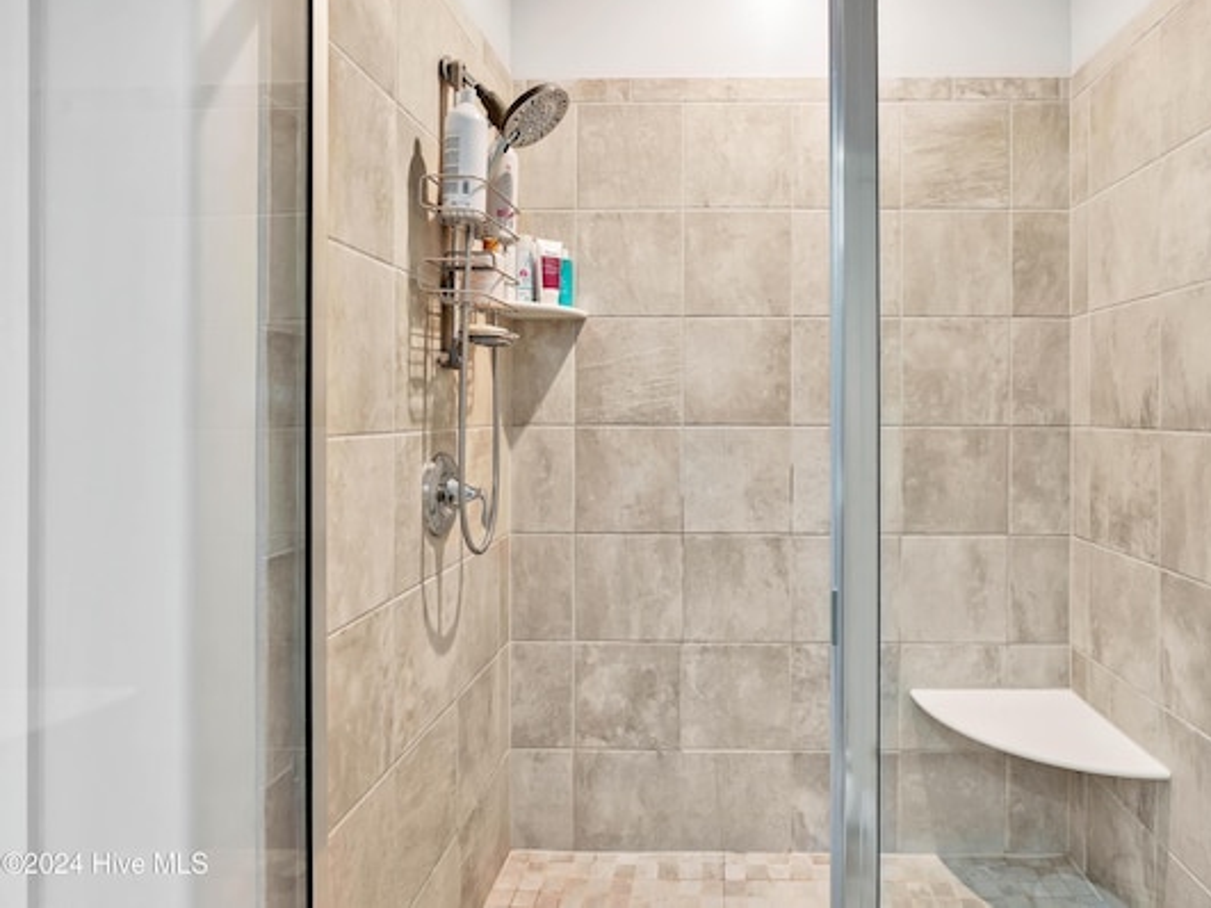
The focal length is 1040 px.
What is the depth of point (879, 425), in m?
1.764
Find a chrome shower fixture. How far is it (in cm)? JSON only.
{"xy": [459, 304], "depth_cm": 248.1}
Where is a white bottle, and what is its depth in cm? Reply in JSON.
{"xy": [464, 160], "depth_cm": 236.8}
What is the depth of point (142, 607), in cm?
146.1
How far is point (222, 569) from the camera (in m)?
1.609
